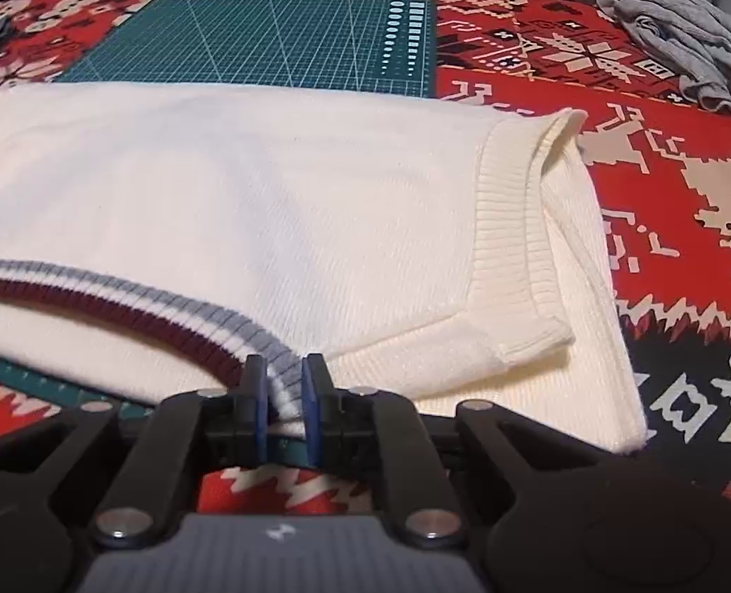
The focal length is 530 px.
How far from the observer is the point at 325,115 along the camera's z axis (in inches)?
10.63

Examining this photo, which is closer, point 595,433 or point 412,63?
point 595,433

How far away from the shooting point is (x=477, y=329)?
18.5 centimetres

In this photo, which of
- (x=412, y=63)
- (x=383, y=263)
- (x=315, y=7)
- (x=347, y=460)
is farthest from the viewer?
(x=315, y=7)

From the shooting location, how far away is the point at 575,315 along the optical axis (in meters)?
0.19

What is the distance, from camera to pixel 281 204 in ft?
0.74

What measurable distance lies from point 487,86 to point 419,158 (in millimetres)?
129

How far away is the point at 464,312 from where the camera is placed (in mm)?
191

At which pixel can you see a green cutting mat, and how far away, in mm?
(271,37), 384 mm

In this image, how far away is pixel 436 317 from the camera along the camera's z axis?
7.49 inches

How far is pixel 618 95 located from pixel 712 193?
0.11 meters

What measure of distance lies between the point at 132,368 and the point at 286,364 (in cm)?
5.8

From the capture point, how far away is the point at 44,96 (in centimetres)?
29.3

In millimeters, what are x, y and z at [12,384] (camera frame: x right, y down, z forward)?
(-140, 40, 177)

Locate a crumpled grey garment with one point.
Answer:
[712,51]

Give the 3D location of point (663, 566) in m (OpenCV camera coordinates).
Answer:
(0.035, 0.031, 0.047)

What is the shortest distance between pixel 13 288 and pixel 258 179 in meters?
0.12

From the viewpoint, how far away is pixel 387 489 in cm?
6.7

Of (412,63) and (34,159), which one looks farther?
(412,63)

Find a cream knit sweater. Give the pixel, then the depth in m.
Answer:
[229,200], 0.227 m
